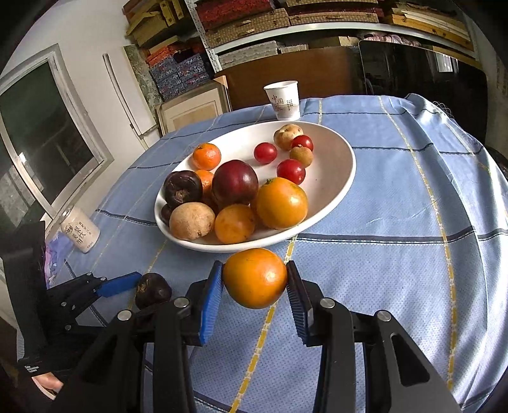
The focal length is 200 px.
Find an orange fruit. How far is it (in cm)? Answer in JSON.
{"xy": [254, 275], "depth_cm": 10.2}
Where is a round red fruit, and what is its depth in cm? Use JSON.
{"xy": [304, 141], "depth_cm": 23.9}
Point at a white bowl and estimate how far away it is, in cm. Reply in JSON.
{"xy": [327, 182], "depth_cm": 20.6}
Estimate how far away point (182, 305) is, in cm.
7.4
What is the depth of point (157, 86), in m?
1.240
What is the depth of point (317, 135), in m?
0.254
